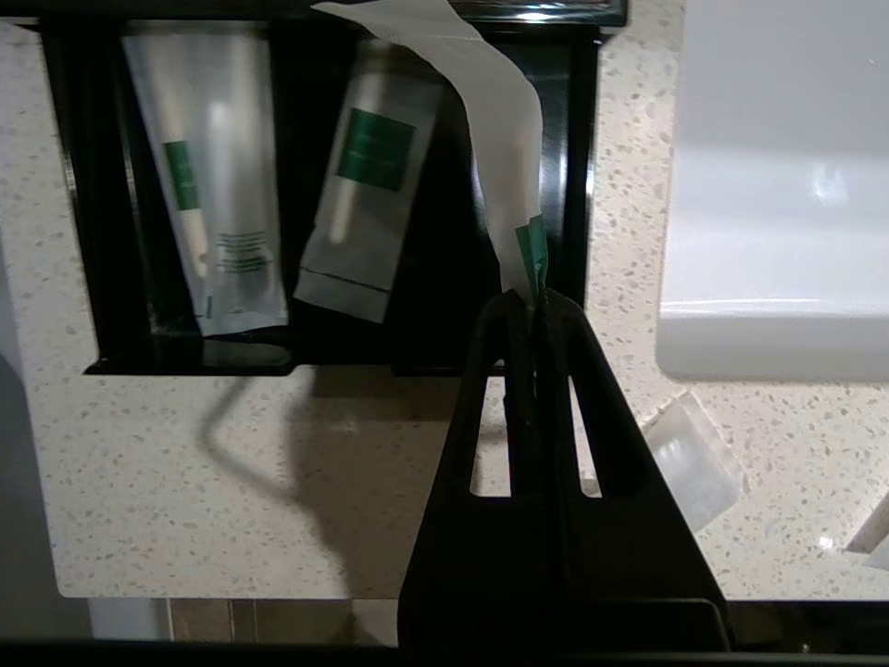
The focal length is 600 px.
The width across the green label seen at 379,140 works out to 26 mm.
